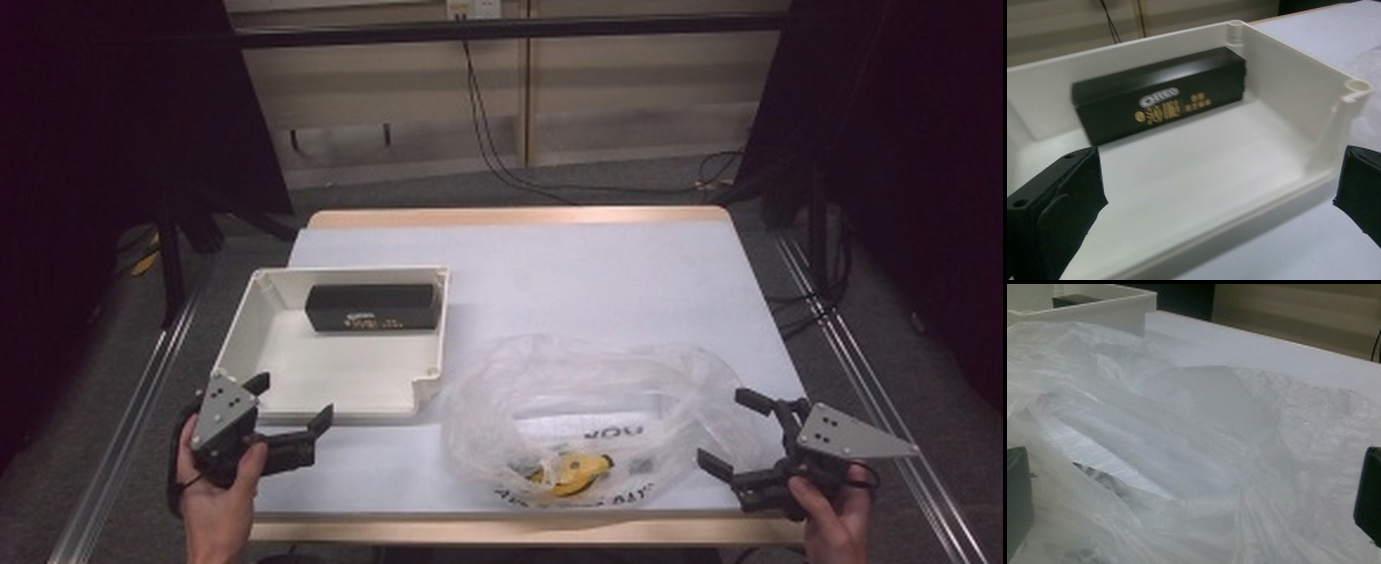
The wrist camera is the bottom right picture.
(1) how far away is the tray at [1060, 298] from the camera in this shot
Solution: From where the picture was taken, the tray at [1060, 298] is about 54 cm away.
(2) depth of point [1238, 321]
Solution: Point [1238, 321] appears at a camera distance of 178 cm.
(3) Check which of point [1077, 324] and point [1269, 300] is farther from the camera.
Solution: As for point [1077, 324] and point [1269, 300], the farther away is point [1269, 300].
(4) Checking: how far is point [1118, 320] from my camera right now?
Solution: Seen from the camera, point [1118, 320] lies at a depth of 43 cm.
